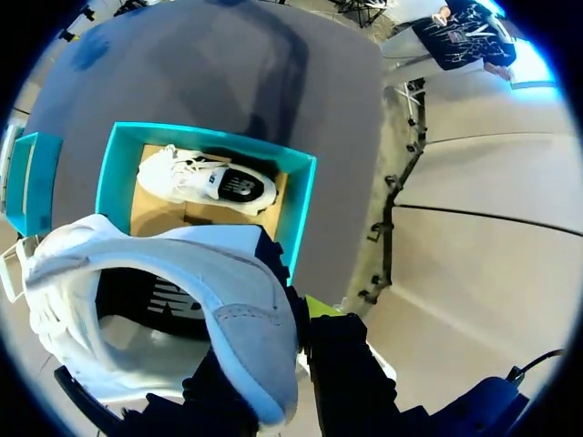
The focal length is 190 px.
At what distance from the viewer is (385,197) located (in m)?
1.433

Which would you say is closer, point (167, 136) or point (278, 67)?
point (167, 136)

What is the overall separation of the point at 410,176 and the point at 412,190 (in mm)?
208

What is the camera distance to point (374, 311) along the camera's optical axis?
1384mm

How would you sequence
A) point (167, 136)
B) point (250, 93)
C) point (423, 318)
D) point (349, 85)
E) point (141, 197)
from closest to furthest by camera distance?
point (167, 136)
point (141, 197)
point (250, 93)
point (349, 85)
point (423, 318)

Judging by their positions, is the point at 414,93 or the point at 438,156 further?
the point at 414,93

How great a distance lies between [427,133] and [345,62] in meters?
1.522

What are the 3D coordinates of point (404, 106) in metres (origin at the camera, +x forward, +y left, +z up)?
(1.412, -1.137, 1.168)

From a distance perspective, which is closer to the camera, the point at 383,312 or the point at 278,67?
the point at 278,67

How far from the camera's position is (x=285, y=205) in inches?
15.93

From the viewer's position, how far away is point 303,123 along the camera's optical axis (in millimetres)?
426

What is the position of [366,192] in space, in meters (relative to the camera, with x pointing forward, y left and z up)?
(0.497, -0.210, 0.084)

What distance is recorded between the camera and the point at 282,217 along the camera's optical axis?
0.405m

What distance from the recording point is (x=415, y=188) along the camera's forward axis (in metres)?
1.190

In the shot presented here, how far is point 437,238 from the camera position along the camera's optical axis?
928mm

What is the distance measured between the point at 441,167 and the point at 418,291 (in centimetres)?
92.2

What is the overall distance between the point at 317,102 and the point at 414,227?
3.595 feet

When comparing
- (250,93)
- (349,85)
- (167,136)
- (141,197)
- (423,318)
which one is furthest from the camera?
(423,318)

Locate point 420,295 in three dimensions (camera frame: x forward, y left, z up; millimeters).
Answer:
(1058, -915, -510)

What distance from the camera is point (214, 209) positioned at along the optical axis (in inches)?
15.52

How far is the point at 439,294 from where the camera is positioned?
890 mm

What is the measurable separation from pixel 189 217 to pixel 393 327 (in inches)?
58.22

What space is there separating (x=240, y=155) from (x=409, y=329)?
1441 mm
